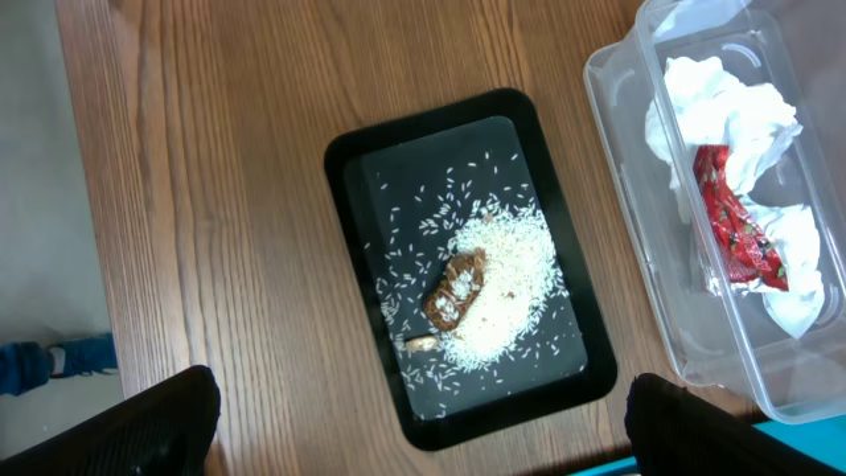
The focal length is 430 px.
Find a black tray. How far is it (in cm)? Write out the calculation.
Location: (423, 159)
Endpoints: (423, 112), (518, 423)
Size in pixels = √((518 - 423)² + (423 - 112)²) = 325 px
True size ≈ 28.9 cm
Depth = focal length × true size / size in pixels = 430 × 28.9 / 325 = 38.2 cm
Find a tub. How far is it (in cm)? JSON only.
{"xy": [621, 159], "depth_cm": 40.0}
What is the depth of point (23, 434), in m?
1.180
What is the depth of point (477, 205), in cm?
39.7
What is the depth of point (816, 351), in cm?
39.2
